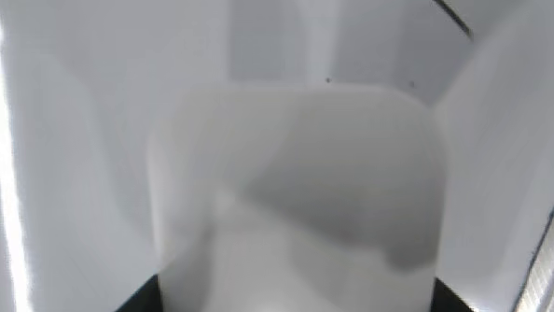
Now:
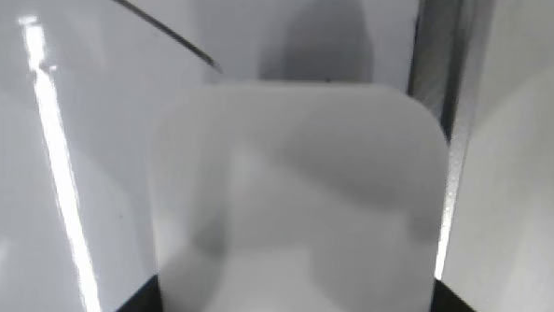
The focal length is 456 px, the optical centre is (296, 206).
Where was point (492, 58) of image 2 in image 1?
out of view
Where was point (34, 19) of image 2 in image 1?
out of view
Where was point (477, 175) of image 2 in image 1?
out of view
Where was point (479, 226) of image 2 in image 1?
out of view
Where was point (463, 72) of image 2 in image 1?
out of view
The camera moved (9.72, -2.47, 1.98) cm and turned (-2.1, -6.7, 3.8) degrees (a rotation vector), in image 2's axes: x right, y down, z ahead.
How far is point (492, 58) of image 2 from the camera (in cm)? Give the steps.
In image 1: out of view, so can't triangulate
Depth by eye ≈ 12.8 cm
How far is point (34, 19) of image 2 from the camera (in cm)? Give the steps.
In image 1: out of view, so can't triangulate
Depth by eye ≈ 12.9 cm
